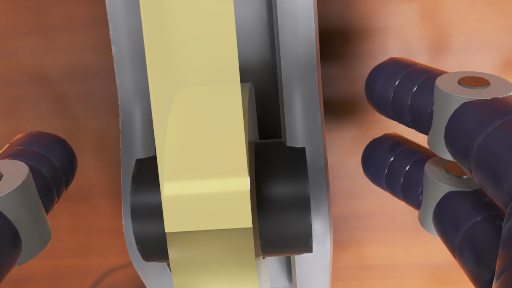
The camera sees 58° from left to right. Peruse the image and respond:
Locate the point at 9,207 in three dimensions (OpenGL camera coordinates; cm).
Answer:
(-5.2, -1.3, -9.7)

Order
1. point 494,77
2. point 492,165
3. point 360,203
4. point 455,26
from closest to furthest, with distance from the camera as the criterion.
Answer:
point 492,165, point 494,77, point 455,26, point 360,203

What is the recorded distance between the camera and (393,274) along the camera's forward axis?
0.598 feet

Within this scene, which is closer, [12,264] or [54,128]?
[12,264]

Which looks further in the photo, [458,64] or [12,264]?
[458,64]

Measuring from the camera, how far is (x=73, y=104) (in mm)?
166

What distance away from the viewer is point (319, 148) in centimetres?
12.3

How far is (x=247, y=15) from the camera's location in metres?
0.133

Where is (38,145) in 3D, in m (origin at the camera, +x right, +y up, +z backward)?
(-0.055, 0.000, -0.115)

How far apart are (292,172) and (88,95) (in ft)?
0.289

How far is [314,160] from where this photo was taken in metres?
0.122

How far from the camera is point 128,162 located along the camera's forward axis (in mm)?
126

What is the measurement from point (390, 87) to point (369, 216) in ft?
0.244

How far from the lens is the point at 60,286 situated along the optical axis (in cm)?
19.1

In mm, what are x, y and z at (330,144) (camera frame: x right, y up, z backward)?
(27, 0, -167)

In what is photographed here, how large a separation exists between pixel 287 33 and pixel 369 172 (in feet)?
0.149

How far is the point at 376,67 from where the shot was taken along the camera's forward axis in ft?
0.395

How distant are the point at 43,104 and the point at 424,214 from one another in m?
0.134

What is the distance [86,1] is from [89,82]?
1.09 inches

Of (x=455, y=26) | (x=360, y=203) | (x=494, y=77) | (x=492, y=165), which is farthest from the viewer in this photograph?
(x=360, y=203)

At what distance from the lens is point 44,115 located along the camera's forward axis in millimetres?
168

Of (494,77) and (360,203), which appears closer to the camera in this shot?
(494,77)

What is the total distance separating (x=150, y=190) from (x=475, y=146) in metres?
0.077
